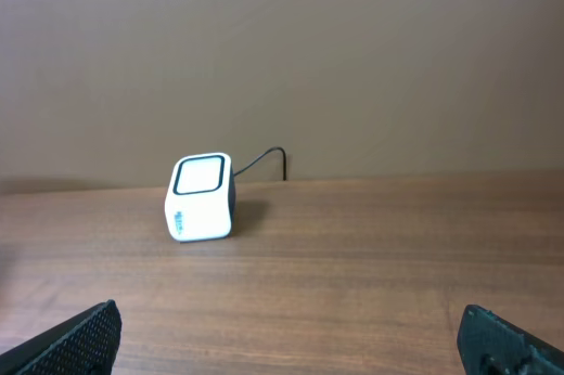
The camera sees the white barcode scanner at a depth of 481 mm.
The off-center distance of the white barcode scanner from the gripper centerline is 125 mm to the left.
